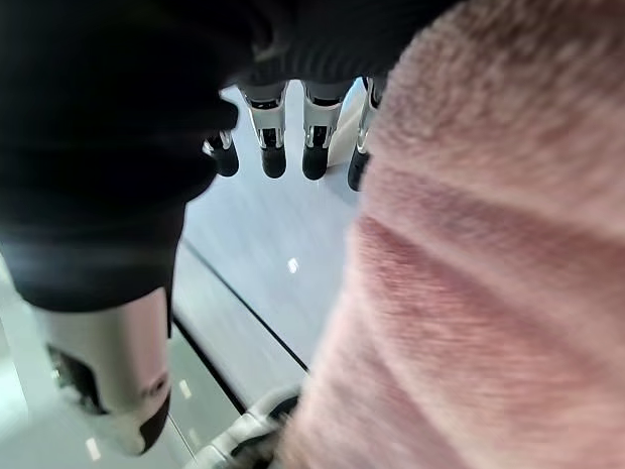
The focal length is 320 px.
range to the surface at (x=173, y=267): 7.7 cm
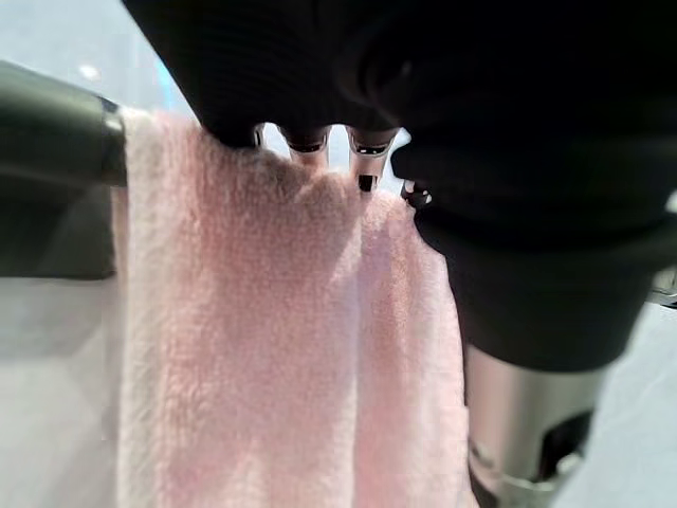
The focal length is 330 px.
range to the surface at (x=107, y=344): 13.4 cm
